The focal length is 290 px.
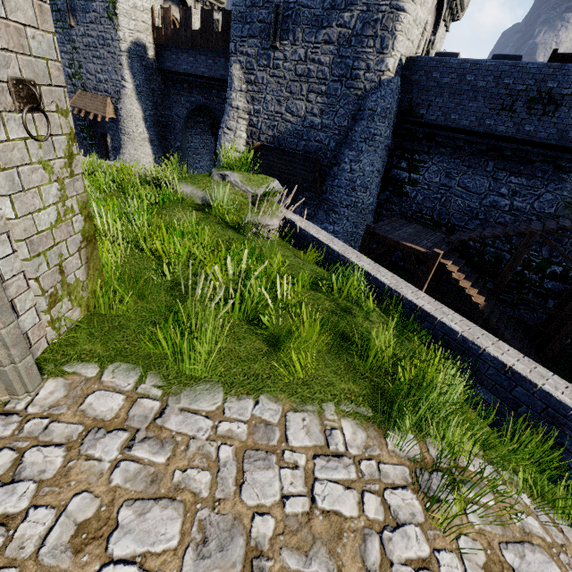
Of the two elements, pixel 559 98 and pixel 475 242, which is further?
pixel 475 242

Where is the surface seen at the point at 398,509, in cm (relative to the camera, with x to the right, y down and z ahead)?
(87, 175, 223)

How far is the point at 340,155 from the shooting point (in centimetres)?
1561

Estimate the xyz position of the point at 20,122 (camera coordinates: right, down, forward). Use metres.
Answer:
(-2.06, -1.26, 2.22)

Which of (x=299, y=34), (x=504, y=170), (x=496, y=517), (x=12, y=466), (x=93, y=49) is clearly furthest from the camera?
(x=93, y=49)

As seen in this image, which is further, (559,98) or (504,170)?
(504,170)

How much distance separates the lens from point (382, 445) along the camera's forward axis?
8.72ft

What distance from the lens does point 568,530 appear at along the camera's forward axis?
250 centimetres

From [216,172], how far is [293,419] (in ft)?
22.0

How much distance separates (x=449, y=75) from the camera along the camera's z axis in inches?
514

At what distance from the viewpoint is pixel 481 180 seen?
45.4 feet

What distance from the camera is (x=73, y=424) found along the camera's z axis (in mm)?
2361

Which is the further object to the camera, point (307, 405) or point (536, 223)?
point (536, 223)

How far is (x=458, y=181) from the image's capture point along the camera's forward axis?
14469 mm

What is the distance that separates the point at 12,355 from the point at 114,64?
2854cm

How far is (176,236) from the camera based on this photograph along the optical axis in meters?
4.89

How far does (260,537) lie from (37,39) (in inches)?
161

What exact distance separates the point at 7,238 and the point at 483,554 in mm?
4377

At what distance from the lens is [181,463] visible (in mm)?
2252

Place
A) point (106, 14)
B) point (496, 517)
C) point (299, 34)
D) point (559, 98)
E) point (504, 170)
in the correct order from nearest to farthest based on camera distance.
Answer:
point (496, 517) < point (559, 98) < point (504, 170) < point (299, 34) < point (106, 14)

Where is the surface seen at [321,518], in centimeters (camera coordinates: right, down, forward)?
(26, 171, 210)

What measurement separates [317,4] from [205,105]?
11967 millimetres

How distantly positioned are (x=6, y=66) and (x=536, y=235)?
555 inches
